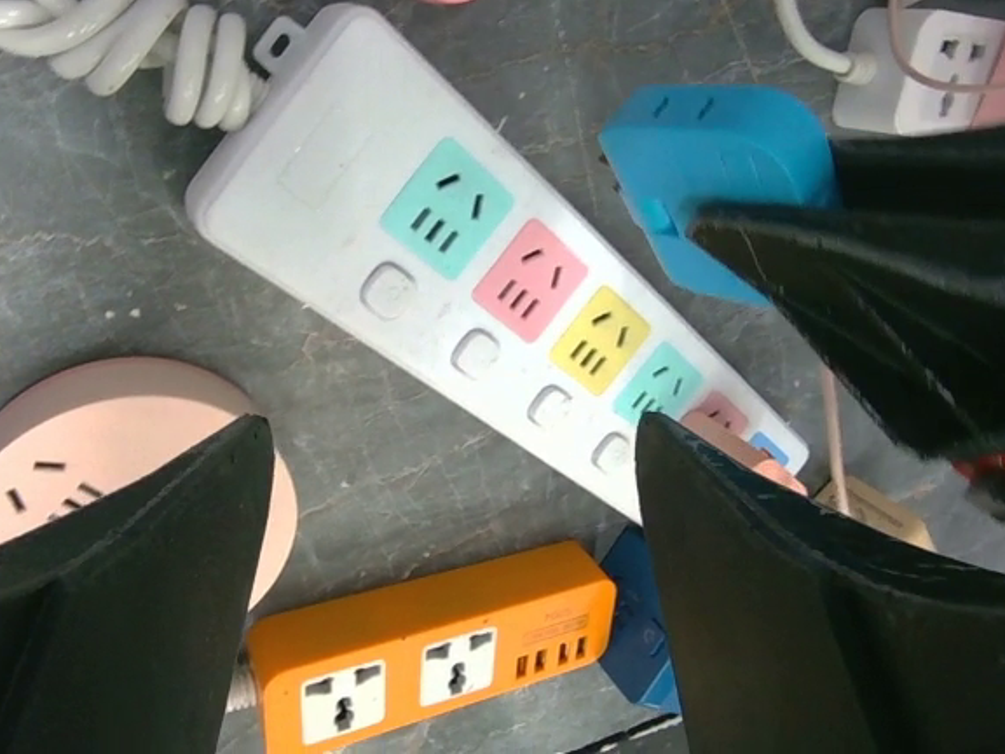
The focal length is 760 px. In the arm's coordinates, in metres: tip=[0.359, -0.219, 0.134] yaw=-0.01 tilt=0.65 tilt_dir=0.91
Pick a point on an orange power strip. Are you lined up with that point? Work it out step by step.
Orange power strip: at (433, 658)
Where the gripper would land, going straight down: (321, 296)
Error right in the image ≈ 0.036 m
Error up in the image ≈ -0.164 m
Image right, in the arm's axes = (cos(yaw), sin(yaw)) = (cos(-0.01), sin(-0.01)) = (1.000, -0.010)
Image up, in the arm's axes = (-sin(yaw), cos(yaw)) = (0.010, 1.000)
Move = error right * image right + error up * image up = 0.036 * (1.000, -0.010) + (-0.164) * (0.010, 1.000) = (0.034, -0.164) m
Target = tip + move = (0.359, -0.219) + (0.034, -0.164) = (0.393, -0.383) m
Distance to move = sqrt(0.034^2 + (-0.164)^2) = 0.167 m
Lined up (within 0.02 m)? 0.167 >= 0.02, so no
